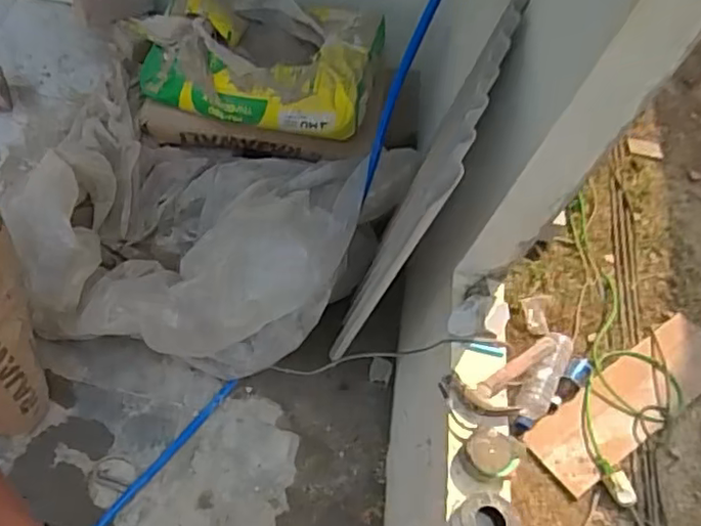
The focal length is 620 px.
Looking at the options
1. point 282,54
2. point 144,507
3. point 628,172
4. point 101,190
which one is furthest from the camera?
point 628,172

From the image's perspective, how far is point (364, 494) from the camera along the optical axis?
1271 mm

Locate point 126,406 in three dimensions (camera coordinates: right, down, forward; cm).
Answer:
(-48.5, 31.0, 124.4)

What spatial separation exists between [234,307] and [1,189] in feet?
2.35

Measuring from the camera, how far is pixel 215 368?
4.113ft

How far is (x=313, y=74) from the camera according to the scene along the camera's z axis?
1.42 metres

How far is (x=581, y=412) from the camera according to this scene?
4.690 ft

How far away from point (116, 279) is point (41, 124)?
56.1cm

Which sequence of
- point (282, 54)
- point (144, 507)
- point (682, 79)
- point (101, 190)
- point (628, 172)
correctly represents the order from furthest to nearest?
point (682, 79) > point (628, 172) > point (282, 54) > point (101, 190) > point (144, 507)

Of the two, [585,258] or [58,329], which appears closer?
[58,329]

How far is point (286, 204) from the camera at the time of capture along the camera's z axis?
1.25 metres

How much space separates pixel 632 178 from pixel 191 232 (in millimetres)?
1197

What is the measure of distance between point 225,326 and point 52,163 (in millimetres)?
490

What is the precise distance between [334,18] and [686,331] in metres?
1.11

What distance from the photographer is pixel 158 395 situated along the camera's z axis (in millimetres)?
1268

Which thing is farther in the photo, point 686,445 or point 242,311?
point 686,445

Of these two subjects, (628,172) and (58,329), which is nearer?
(58,329)

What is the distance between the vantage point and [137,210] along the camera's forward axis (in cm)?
141.0

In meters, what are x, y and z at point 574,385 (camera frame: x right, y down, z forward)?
(0.469, 0.273, 1.451)

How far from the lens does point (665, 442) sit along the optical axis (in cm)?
143.8

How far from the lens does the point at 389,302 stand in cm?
123.9

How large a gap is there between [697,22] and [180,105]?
1.02 metres

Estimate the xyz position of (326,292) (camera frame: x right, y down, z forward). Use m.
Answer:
(-0.054, 0.059, 1.210)
